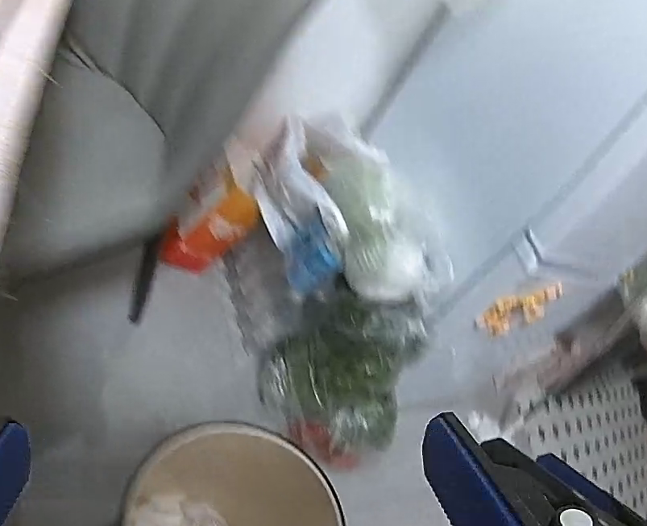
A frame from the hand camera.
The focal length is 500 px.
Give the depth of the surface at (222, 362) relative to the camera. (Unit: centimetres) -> 105.1 centimetres.
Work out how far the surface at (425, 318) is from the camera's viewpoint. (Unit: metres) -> 0.962 metres.
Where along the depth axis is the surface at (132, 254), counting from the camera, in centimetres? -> 108.1 centimetres.
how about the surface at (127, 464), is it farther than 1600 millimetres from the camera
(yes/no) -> No.
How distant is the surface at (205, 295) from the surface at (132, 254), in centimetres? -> 19.7 centimetres.
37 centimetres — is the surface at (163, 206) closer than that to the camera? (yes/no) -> No.
